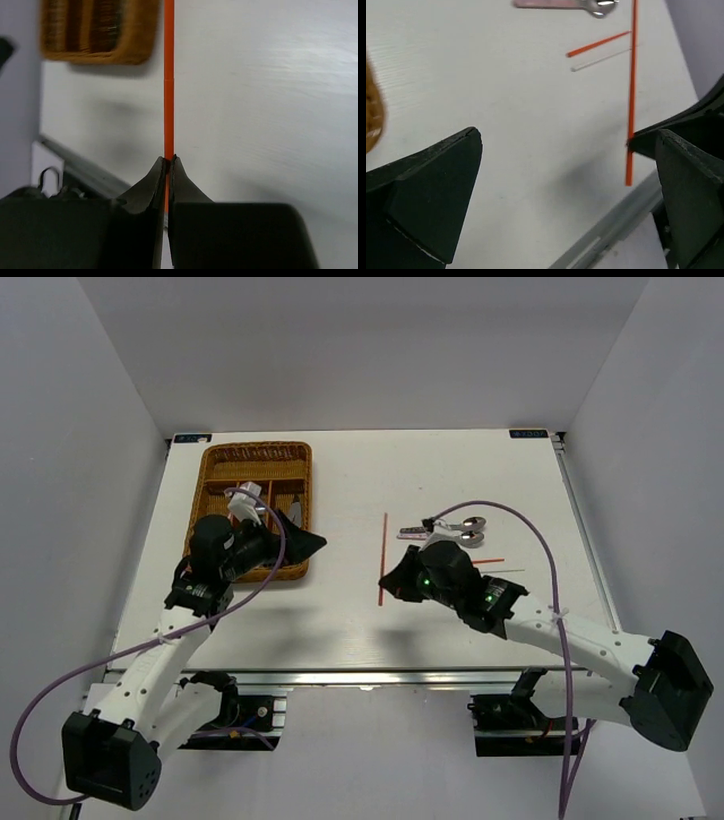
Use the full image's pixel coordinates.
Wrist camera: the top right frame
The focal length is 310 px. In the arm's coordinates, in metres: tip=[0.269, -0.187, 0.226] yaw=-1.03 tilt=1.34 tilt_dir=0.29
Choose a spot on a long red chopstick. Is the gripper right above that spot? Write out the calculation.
Long red chopstick: at (632, 81)
Spot straight below the gripper: (410, 172)
Gap right in the image ≈ 0.349 m
Gap up in the image ≈ 0.194 m
Image right, in the arm's axes = (cos(yaw), sin(yaw)) = (cos(-1.03), sin(-1.03)) = (0.515, -0.857)
Image up, in the arm's axes = (-sin(yaw), cos(yaw)) = (0.857, 0.515)
Move = gap right × image right + gap up × image up = 0.349 × (0.515, -0.857) + 0.194 × (0.857, 0.515) = (0.346, -0.199) m
New position = tip + move = (0.269, -0.187) + (0.346, -0.199) = (0.615, -0.386) m
Length of the move = √(0.346² + (-0.199)²) = 0.399 m
Lined up (within 0.02 m)? 0.399 ≥ 0.02, so no
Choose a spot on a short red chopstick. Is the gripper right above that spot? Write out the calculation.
Short red chopstick: at (599, 43)
Spot straight below the gripper: (410, 172)
Gap right in the image ≈ 0.257 m
Gap up in the image ≈ 0.236 m
Image right, in the arm's axes = (cos(yaw), sin(yaw)) = (cos(-1.03), sin(-1.03)) = (0.515, -0.857)
Image up, in the arm's axes = (-sin(yaw), cos(yaw)) = (0.857, 0.515)
Move = gap right × image right + gap up × image up = 0.257 × (0.515, -0.857) + 0.236 × (0.857, 0.515) = (0.335, -0.099) m
New position = tip + move = (0.269, -0.187) + (0.335, -0.099) = (0.604, -0.286) m
Length of the move = √(0.335² + (-0.099)²) = 0.349 m
Lined up (within 0.02 m)? 0.349 ≥ 0.02, so no
